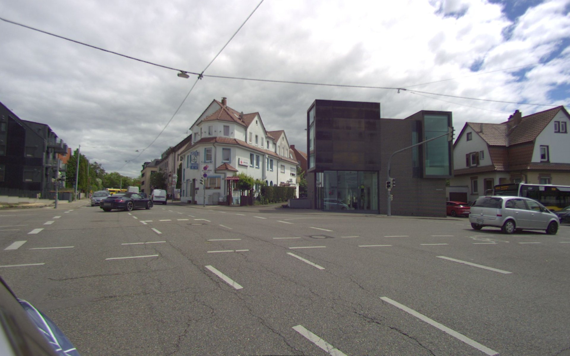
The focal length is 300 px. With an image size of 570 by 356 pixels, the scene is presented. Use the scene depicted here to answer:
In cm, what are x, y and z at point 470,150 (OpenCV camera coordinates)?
(2174, -291, 3392)

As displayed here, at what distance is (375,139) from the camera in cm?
2678

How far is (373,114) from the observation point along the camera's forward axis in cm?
2697

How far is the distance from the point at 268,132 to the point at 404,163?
29.1 metres

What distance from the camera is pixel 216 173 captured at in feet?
116

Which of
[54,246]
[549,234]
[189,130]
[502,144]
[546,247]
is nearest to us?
[54,246]

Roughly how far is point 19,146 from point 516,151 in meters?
57.2

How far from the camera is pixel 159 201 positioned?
35123 millimetres

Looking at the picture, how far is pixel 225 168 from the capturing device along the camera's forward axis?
35.1 metres

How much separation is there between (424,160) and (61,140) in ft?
151

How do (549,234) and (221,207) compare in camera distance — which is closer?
(549,234)

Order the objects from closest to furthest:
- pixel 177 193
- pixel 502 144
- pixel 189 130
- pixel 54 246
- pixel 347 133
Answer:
1. pixel 54 246
2. pixel 347 133
3. pixel 502 144
4. pixel 189 130
5. pixel 177 193

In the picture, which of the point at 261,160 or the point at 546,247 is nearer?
the point at 546,247

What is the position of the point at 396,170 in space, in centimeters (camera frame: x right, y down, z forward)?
(1068, -57, 2738)

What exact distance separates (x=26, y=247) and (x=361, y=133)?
79.9 ft

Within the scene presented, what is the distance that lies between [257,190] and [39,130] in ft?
98.6

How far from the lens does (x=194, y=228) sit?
10879mm

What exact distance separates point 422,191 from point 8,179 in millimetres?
47575

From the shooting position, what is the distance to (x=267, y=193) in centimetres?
3664

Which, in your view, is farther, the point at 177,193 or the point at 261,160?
the point at 177,193

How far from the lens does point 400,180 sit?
2731cm

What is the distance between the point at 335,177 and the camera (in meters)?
58.4

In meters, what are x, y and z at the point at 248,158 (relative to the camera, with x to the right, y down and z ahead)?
(-4.35, -2.42, 39.72)
